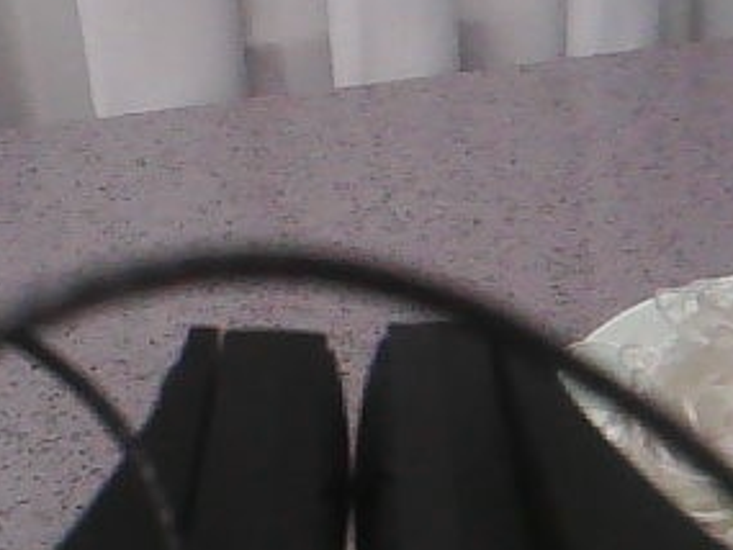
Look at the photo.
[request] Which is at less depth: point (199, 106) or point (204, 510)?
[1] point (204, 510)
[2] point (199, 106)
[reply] 1
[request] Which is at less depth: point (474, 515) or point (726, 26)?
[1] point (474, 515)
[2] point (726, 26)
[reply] 1
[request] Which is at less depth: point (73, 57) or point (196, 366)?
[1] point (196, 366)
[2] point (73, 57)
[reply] 1
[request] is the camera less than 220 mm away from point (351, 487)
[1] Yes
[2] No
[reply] 1
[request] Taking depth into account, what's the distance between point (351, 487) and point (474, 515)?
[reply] 11 mm
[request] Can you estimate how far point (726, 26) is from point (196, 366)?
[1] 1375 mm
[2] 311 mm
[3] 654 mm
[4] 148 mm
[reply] 3
